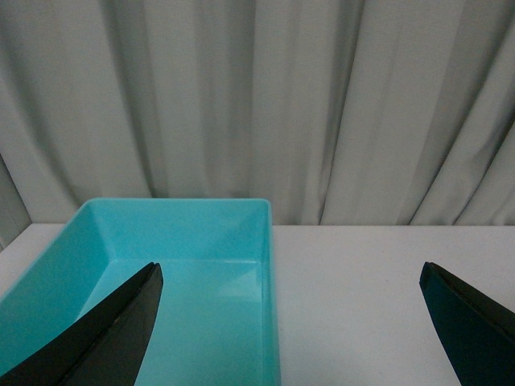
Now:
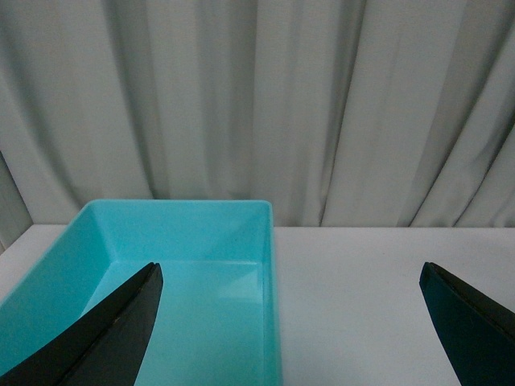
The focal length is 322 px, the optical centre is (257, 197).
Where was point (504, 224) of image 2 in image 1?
[504, 222]
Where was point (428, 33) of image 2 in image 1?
[427, 30]
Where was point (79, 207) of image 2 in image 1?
[77, 206]
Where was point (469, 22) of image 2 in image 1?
[469, 19]
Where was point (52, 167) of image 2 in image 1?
[50, 166]
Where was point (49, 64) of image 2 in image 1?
[46, 62]
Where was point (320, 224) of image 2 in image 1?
[319, 223]
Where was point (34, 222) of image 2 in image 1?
[32, 221]
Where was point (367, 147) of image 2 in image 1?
[366, 145]
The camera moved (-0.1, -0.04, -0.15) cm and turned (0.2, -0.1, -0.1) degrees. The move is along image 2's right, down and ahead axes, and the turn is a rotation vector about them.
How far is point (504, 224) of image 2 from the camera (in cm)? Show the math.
Match in image 1: (504, 222)
Lens distortion: small
Without the rotation = (504, 222) rotated by (-0.2, 0.1, 0.1) degrees = (505, 224)
Parallax in x = 505 - 504 = 1 px, too small to triangulate
Estimated depth: about 55.8 cm
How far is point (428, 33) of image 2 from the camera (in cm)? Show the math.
Match in image 1: (427, 30)
Lens distortion: small
Without the rotation = (427, 30) rotated by (-0.2, 0.1, 0.1) degrees = (428, 32)
Parallax in y = 32 - 33 = -1 px, too small to triangulate
Estimated depth: about 37.1 cm
